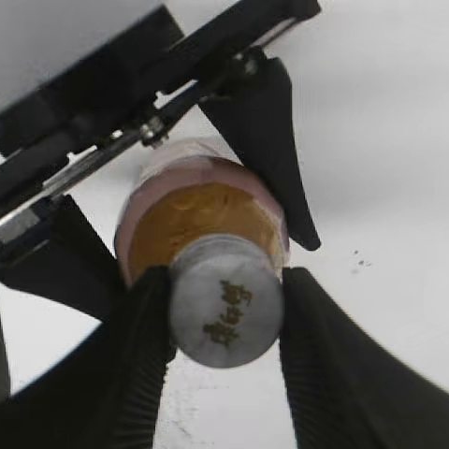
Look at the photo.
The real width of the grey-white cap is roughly 26 millimetres.
